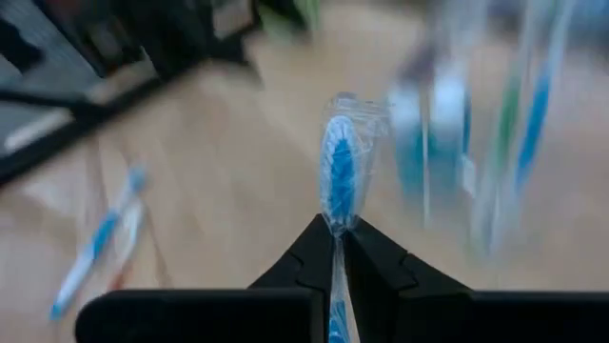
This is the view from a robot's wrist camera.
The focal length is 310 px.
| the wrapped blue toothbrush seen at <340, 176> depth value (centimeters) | 9.9 |
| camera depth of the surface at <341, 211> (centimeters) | 10.0 |
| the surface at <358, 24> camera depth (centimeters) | 51.4 |
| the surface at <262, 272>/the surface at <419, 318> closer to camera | surface at <419, 318> |
